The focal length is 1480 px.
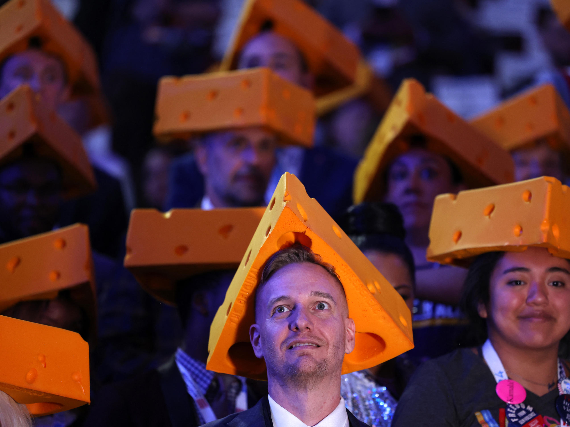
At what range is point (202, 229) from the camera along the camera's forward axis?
5.26 meters

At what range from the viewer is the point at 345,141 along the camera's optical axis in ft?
35.7

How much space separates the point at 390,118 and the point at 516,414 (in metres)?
2.83

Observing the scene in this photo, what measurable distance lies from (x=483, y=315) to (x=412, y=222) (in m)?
1.80

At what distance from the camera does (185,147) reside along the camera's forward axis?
10988mm

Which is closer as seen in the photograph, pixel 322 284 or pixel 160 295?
pixel 322 284

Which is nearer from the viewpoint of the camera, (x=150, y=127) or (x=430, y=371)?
(x=430, y=371)

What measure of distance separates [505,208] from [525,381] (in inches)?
22.2

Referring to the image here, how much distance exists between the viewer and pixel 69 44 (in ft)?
26.6

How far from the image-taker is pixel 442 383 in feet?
14.9

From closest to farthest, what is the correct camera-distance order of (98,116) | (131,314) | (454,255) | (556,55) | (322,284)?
(322,284) → (454,255) → (131,314) → (98,116) → (556,55)

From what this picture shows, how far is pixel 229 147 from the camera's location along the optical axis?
713 cm

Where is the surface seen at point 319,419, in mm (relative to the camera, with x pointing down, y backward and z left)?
(553, -3953, -92)

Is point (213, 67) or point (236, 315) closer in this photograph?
point (236, 315)

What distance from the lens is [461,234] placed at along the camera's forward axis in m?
4.72

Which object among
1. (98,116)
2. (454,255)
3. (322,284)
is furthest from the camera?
(98,116)

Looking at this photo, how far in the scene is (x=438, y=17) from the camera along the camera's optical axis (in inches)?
509

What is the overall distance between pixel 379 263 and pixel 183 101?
6.92 ft

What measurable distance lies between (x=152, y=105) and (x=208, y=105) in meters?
4.40

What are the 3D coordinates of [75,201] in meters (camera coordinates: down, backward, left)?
(-0.07, -8.40, 1.19)

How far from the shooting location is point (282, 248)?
161 inches

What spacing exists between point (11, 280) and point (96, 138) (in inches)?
305

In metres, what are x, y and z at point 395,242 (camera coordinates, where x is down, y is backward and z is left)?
(0.11, -5.67, -0.43)
